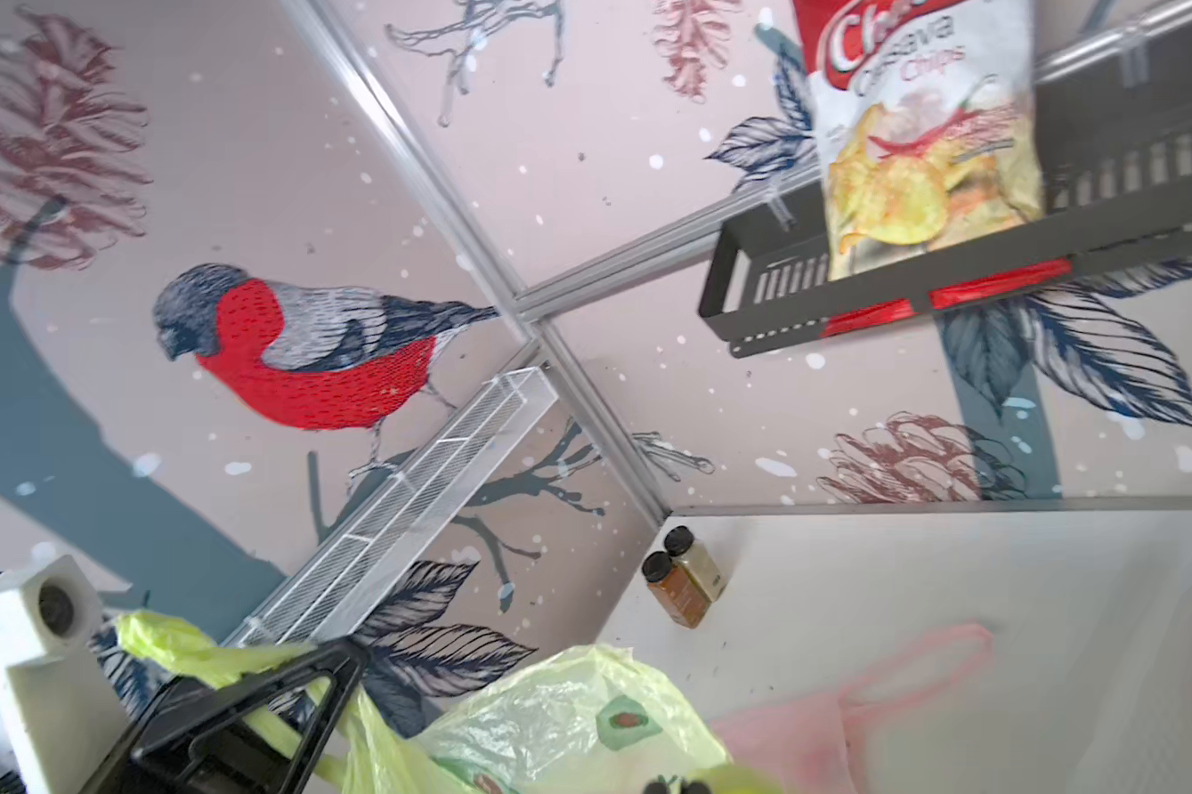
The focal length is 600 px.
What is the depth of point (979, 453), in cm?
73.1
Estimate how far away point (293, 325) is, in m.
0.704
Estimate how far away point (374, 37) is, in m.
0.722
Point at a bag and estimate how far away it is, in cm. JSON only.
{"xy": [912, 14], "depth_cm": 42.8}
